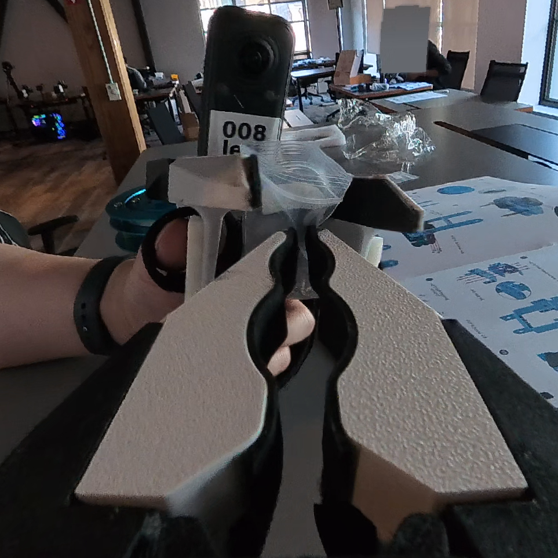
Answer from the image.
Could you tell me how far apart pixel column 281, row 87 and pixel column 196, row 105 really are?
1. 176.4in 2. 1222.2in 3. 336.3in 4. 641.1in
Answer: 1
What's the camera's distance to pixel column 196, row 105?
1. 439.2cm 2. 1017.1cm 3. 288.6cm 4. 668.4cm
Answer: 1
